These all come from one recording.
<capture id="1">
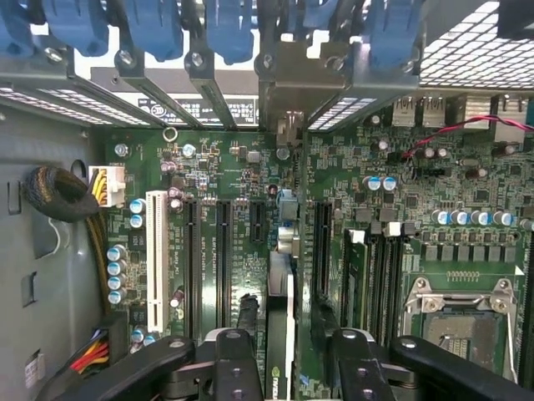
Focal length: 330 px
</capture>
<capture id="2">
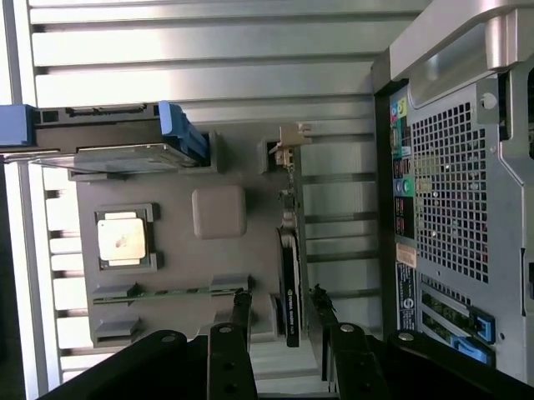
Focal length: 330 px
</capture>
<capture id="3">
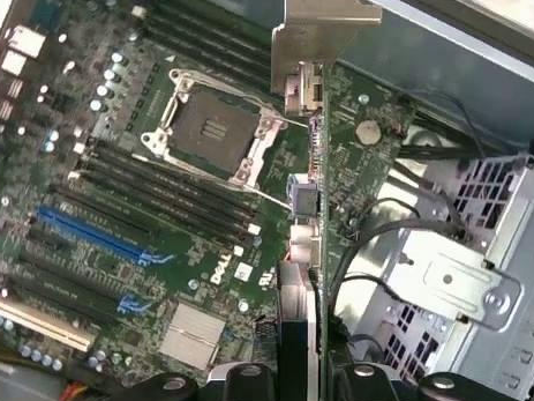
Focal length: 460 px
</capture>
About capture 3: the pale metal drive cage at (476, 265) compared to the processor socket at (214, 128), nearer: the pale metal drive cage
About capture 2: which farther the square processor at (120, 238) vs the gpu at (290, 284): the square processor
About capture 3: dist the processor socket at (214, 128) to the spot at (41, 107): 138 mm
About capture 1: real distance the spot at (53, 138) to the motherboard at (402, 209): 202 mm
